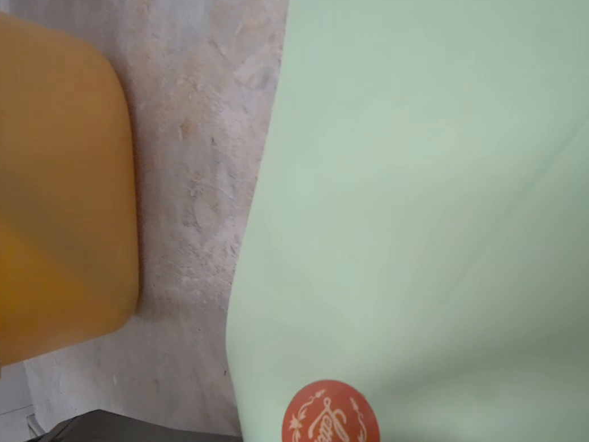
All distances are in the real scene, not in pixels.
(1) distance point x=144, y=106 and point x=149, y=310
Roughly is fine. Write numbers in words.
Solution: ten centimetres
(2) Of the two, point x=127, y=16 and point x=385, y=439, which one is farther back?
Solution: point x=127, y=16
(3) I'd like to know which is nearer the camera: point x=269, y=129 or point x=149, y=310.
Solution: point x=269, y=129
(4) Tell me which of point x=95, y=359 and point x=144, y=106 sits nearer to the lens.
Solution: point x=144, y=106
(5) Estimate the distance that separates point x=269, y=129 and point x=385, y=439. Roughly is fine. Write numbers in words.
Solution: nine centimetres
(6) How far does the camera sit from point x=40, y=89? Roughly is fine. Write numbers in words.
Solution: nineteen centimetres
